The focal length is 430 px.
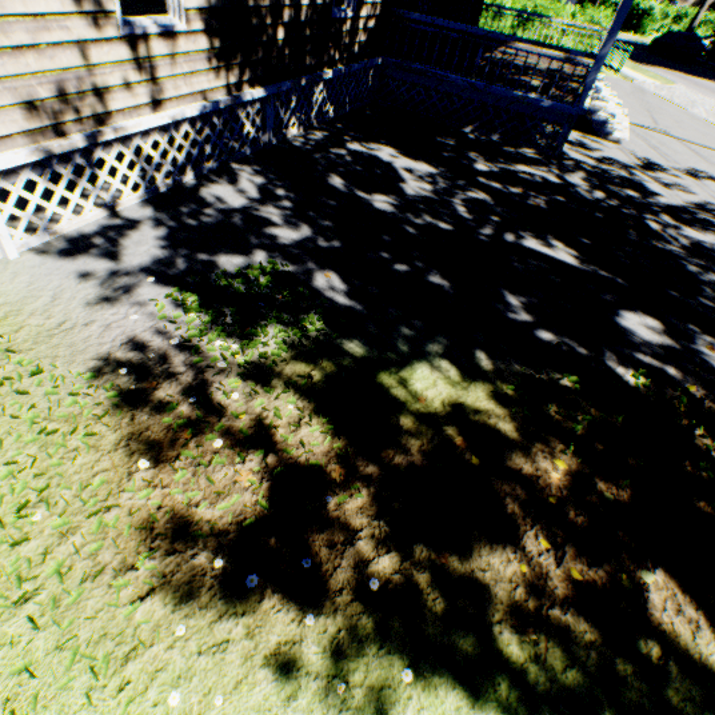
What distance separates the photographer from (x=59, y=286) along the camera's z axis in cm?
436

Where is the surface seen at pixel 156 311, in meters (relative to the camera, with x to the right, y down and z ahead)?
(-2.11, -0.49, 4.35)

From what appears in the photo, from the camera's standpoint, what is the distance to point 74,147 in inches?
176

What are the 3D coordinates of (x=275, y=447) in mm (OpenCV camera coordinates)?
(-680, 730, 3499)

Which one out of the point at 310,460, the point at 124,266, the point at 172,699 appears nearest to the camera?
the point at 172,699

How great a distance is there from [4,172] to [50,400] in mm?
2621

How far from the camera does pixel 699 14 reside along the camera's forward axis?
53.6 metres

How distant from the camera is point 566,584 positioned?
10.4ft

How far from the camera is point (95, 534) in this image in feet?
9.15

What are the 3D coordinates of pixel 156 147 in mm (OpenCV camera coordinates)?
(-3526, -3682, 7163)

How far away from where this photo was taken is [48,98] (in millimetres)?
4133

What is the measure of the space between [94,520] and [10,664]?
2.61 ft

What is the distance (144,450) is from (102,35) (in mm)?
4454

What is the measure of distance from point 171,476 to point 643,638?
3.43 m

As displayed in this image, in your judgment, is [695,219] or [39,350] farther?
[695,219]

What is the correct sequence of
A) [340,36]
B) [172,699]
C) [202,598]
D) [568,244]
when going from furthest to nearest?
[340,36] > [568,244] > [202,598] > [172,699]

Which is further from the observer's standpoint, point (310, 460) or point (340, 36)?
point (340, 36)

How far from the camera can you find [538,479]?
3.74 metres

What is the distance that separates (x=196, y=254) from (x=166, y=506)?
10.6 ft

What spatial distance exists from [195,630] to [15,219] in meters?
5.29

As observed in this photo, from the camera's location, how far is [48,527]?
2.78 metres

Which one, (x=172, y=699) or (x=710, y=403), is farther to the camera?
(x=710, y=403)

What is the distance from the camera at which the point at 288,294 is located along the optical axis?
4882mm
